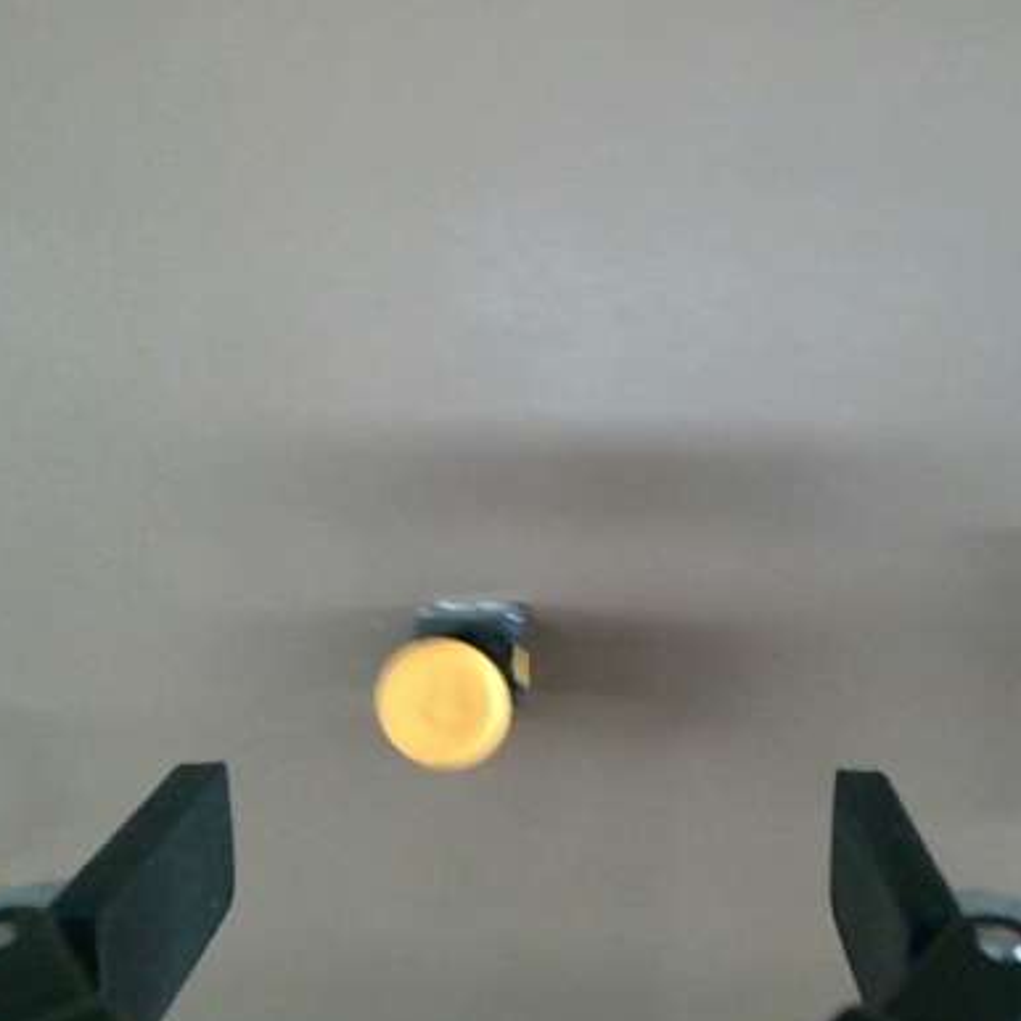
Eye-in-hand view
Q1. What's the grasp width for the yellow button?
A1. about 4.0 centimetres

